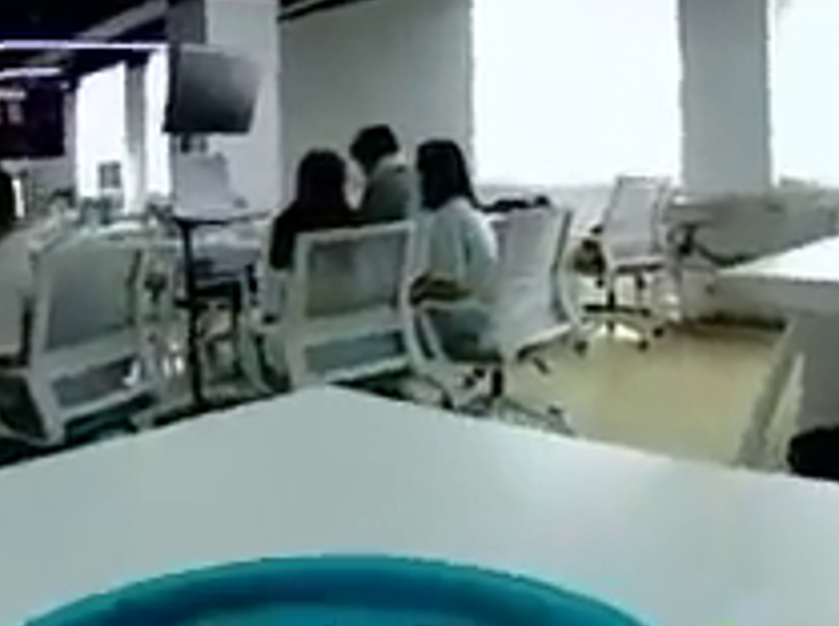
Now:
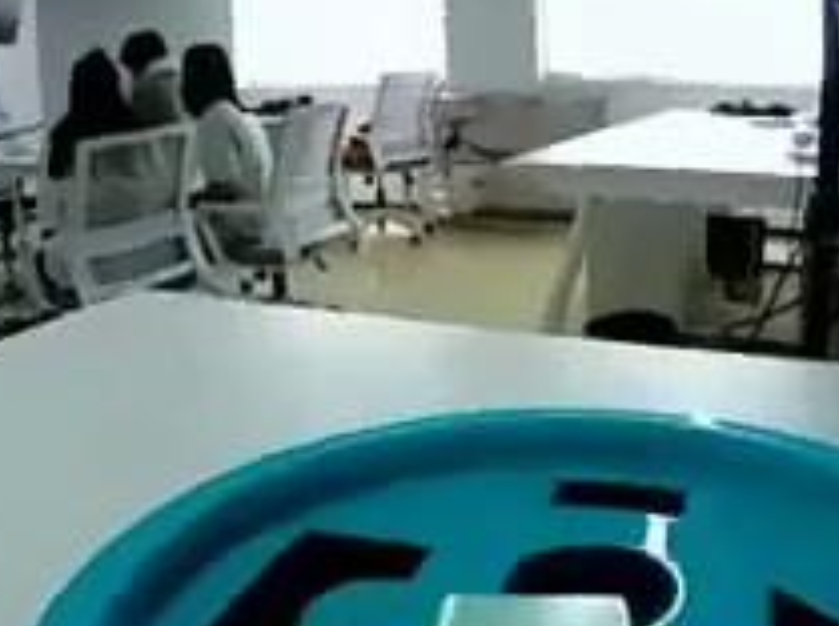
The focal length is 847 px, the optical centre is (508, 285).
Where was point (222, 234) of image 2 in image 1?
[442, 331]
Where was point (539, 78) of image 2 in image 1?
[774, 183]
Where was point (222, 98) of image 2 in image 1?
[458, 194]
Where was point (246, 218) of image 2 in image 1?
[468, 316]
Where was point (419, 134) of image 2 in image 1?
[652, 238]
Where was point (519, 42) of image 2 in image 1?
[754, 146]
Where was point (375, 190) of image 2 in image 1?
[606, 293]
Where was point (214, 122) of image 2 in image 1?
[448, 218]
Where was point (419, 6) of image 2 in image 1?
[656, 107]
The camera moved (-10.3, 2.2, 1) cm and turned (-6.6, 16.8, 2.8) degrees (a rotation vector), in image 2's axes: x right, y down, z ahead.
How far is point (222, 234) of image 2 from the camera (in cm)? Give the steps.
Same point in image 1: (442, 331)
Lens distortion: too large to triangulate
Depth ≈ 273.8 cm
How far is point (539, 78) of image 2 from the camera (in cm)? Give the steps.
Same point in image 1: (774, 183)
Lens distortion: too large to triangulate
Depth ≈ 483.0 cm
